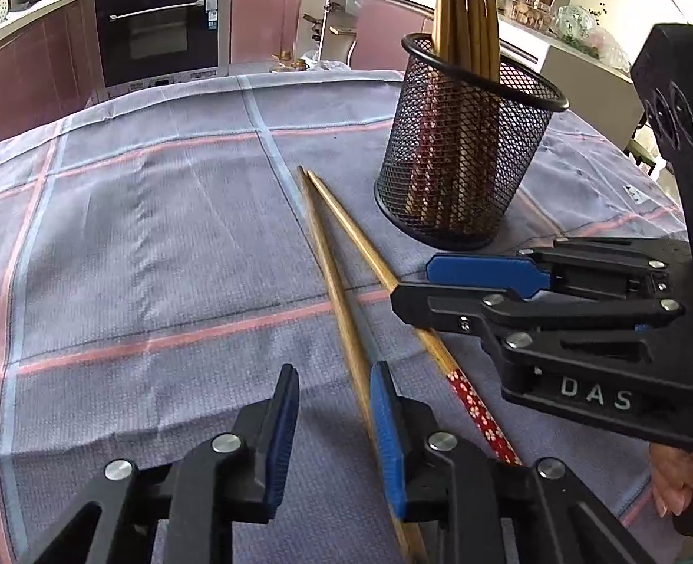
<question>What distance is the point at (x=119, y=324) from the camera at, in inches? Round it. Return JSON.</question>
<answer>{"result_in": 5}</answer>
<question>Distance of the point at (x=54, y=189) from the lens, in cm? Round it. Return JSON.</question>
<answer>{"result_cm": 17}</answer>
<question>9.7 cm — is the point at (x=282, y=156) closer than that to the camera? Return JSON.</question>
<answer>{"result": false}</answer>
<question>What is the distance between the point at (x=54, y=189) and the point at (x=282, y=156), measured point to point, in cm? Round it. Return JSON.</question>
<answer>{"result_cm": 15}</answer>
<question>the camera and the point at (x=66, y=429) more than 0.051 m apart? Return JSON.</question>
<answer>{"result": true}</answer>
